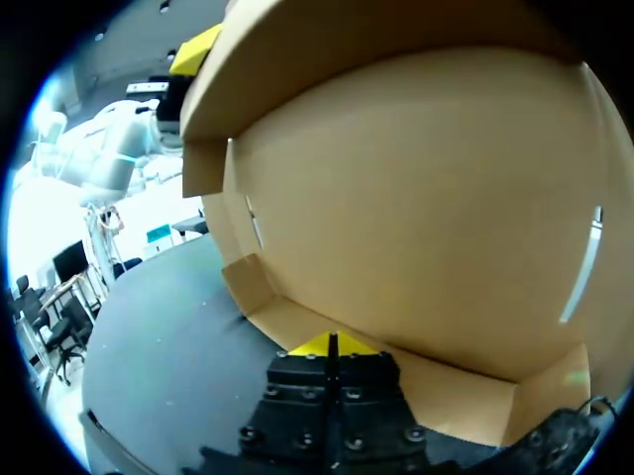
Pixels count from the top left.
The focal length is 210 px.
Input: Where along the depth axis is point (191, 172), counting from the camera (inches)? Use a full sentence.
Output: In this image, the depth of point (191, 172) is roughly 5.1 inches.
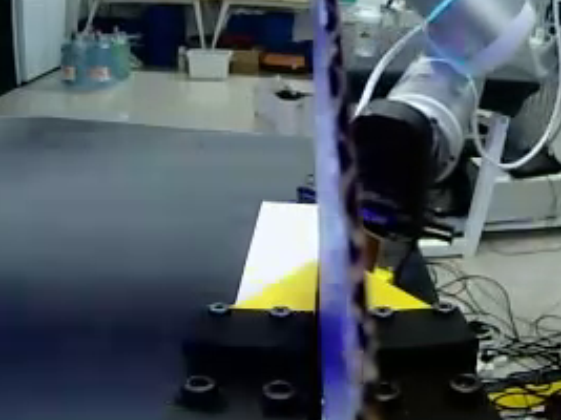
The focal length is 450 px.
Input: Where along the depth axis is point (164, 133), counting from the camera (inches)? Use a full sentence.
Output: In this image, the depth of point (164, 133) is roughly 28.5 inches.
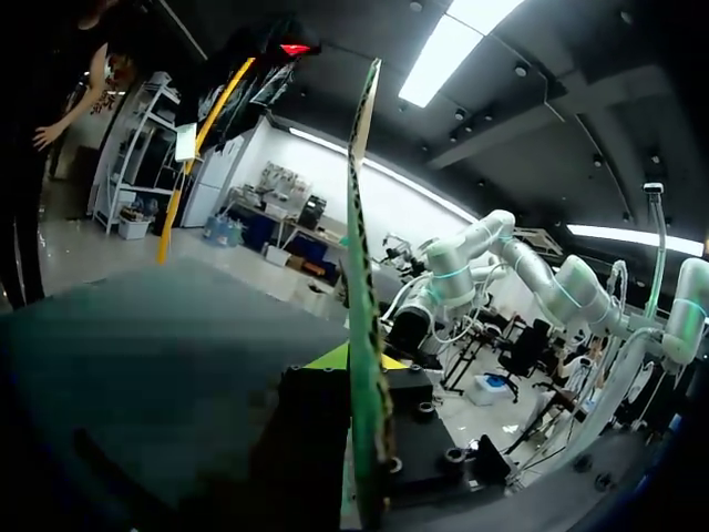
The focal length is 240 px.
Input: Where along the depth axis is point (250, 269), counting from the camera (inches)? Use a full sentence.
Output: In this image, the depth of point (250, 269) is roughly 122.7 inches.
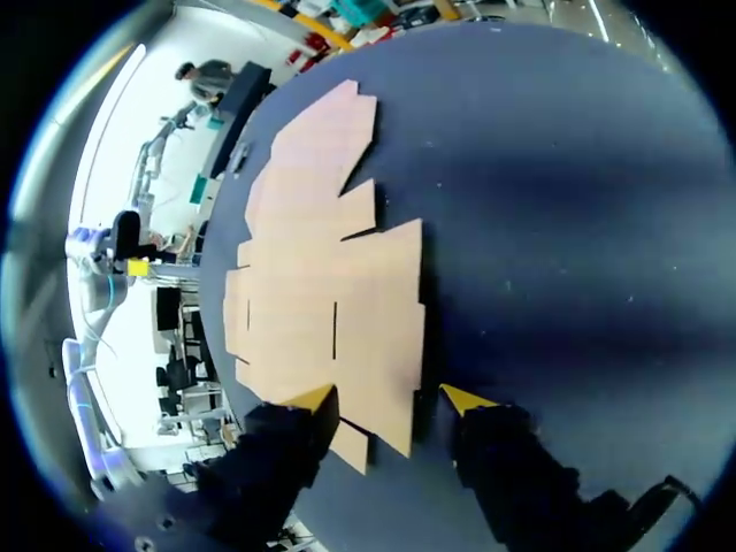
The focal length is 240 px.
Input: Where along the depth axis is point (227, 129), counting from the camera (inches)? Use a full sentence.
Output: In this image, the depth of point (227, 129) is roughly 34.8 inches.
